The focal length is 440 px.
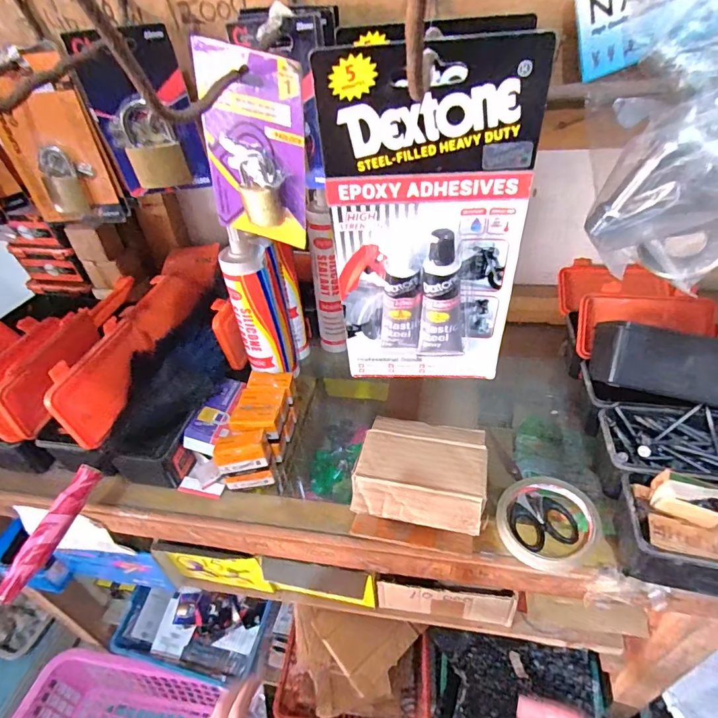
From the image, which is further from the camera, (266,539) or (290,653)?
(290,653)

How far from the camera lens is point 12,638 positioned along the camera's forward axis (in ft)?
4.137

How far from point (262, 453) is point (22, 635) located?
139.1cm

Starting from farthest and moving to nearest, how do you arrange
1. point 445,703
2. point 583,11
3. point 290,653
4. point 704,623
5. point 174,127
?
point 290,653 > point 445,703 > point 704,623 > point 174,127 > point 583,11

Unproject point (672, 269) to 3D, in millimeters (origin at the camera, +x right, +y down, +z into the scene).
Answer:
(192, -55, 270)

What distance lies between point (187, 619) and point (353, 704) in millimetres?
355

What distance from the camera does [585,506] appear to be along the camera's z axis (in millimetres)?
427

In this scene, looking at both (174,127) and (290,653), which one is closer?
(174,127)

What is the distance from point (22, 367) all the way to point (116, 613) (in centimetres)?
70.6

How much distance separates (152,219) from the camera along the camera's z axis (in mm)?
685

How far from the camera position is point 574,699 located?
0.604 meters

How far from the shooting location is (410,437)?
1.459ft

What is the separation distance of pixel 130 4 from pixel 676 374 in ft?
1.738

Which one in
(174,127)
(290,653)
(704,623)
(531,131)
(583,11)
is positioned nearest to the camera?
(531,131)

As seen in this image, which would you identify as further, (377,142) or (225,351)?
(225,351)

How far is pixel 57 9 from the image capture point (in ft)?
0.900

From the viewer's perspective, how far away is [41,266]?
740 mm

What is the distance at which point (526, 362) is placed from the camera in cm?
65.5

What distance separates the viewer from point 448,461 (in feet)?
1.380

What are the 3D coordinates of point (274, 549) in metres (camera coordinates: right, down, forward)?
(-0.088, 0.197, 0.456)

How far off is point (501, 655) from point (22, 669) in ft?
4.599

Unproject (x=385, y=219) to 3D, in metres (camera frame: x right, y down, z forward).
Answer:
(0.013, -0.070, 0.220)

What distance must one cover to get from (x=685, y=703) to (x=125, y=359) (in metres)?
0.823
